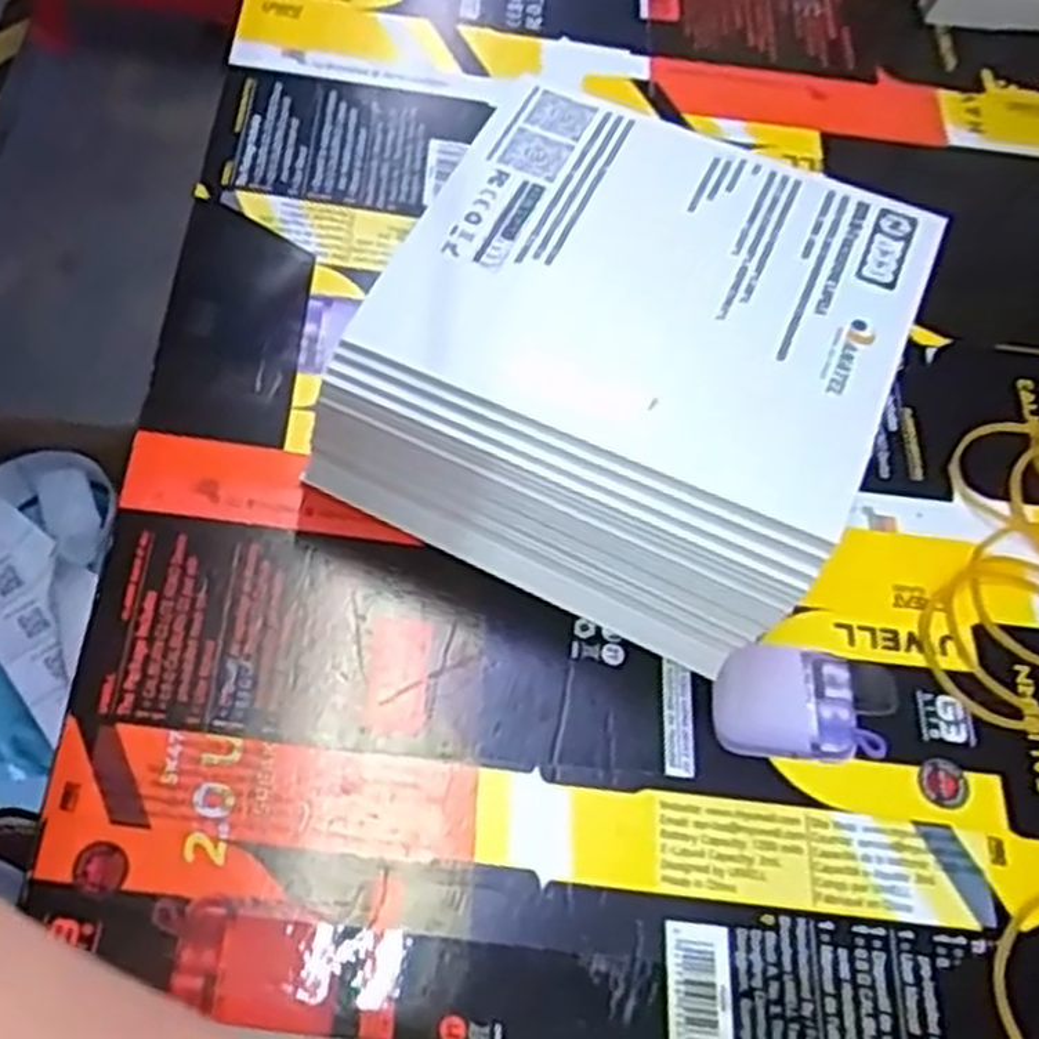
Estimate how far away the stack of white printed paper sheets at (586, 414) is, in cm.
29.2
